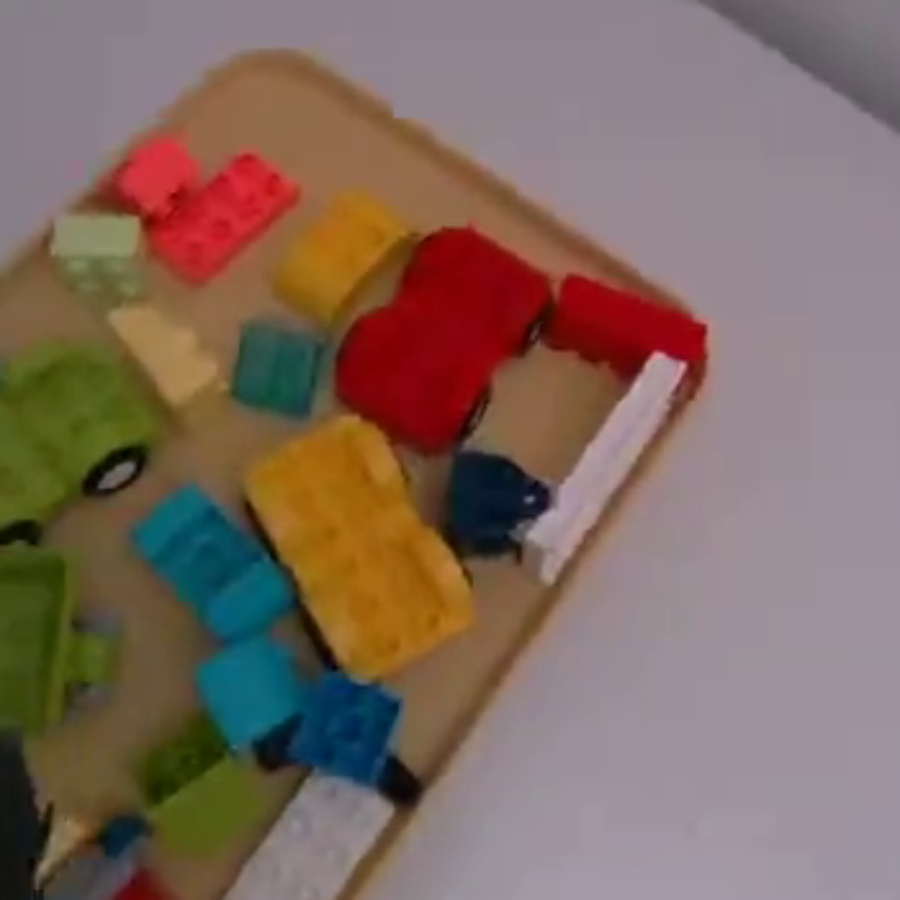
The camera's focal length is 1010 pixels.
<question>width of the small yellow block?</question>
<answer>about 4 centimetres</answer>
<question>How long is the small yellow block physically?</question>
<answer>about 6 centimetres</answer>
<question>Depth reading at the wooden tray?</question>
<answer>about 43 centimetres</answer>
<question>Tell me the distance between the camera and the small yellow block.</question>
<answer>about 43 centimetres</answer>
